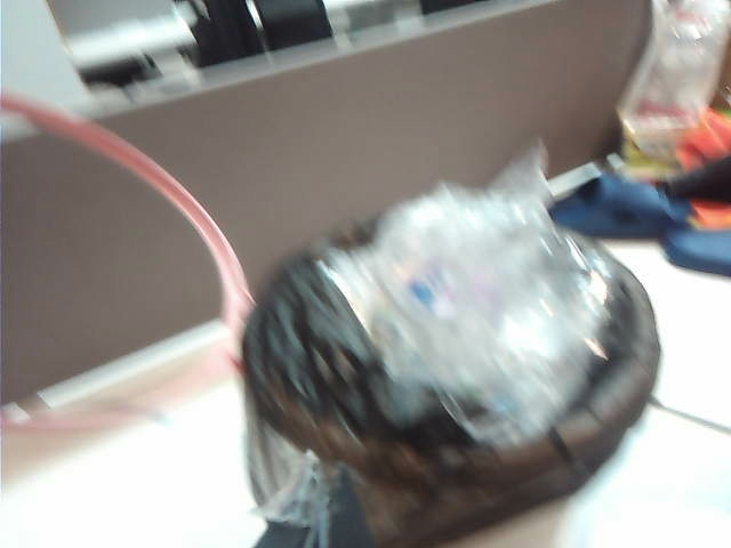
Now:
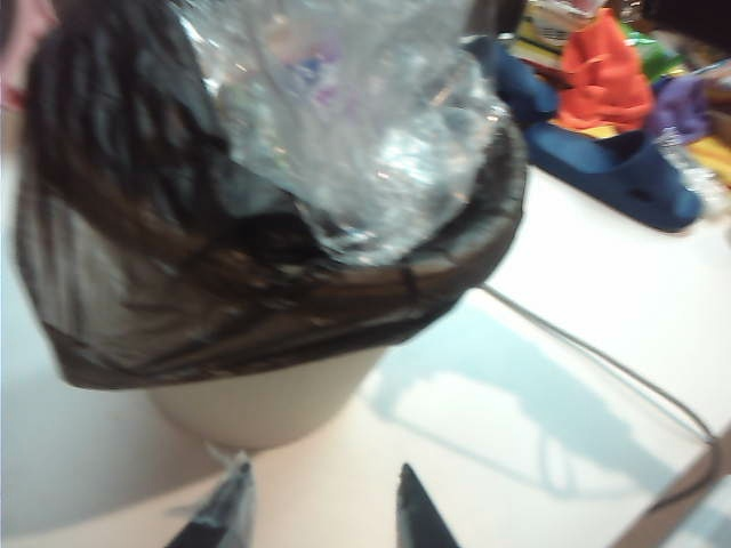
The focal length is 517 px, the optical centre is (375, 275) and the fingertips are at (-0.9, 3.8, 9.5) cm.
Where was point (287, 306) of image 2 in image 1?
[458, 495]
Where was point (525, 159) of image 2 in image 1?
[648, 299]
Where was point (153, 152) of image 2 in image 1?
[331, 386]
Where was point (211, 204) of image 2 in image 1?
[380, 420]
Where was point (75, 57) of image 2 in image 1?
[270, 329]
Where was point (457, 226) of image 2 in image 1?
[597, 380]
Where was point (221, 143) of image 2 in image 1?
[378, 369]
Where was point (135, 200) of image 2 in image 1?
[325, 426]
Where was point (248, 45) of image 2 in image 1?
[381, 287]
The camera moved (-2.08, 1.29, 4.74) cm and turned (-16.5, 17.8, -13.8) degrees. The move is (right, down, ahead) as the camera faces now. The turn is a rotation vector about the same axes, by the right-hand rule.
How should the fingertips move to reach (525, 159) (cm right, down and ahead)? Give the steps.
In image 1: (648, 299)
Lens distortion: small
Corrected for the turn = (648, 299) rotated by (16.5, -17.8, 13.8) degrees = (474, 194)
Shift in x = 474 - 525 = -51 px
Pixels from centre = 474 - 375 = 99 px
Depth = (focal length * move right - pixels from centre * move ahead) / shift = (517 * (-2.08) - 99 * 4.74) / (-51) = (-1075.36 - 469.26) / (-51) = -1544.62 / (-51) = 30.3 cm
Right of the camera = (x - centre x) * depth / focal length = (525 - 375) * 30.3 / 517 = 8.8 cm
Down from the camera = (y - centre y) * depth / focal length = (159 - 275) * 30.3 / 517 = -6.8 cm
From the fingertips = (right, down, depth) - fingertips = (8.8, -6.8, 30.3) - (-0.9, 3.8, 9.5) = (9.7, -10.6, 20.8) cm
Would closing now pinch that exact spot? no
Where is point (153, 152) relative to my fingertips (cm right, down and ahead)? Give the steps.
In image 1: (331, 386)
Lens distortion: small
Corrected for the turn = (331, 386) rotated by (16.5, -17.8, 13.8) degrees = (153, 203)
Shift in y = 203 - 152 = 51 px
Pixels from centre = 203 - 275 = -72 px
Depth = (focal length * move down - pixels from centre * move ahead) / shift = (517 * 1.29 - (-72) * 4.74) / 51 = (666.93 - (-341.28)) / 51 = 1008.21 / 51 = 19.8 cm
Right of the camera = (x - centre x) * depth / focal length = (153 - 375) * 19.8 / 517 = -8.5 cm
Down from the camera = (y - centre y) * depth / focal length = (152 - 275) * 19.8 / 517 = -4.7 cm
From the fingertips = (right, down, depth) - fingertips = (-8.5, -4.7, 19.8) - (-0.9, 3.8, 9.5) = (-7.6, -8.5, 10.3) cm
Would closing now pinch that exact spot? no
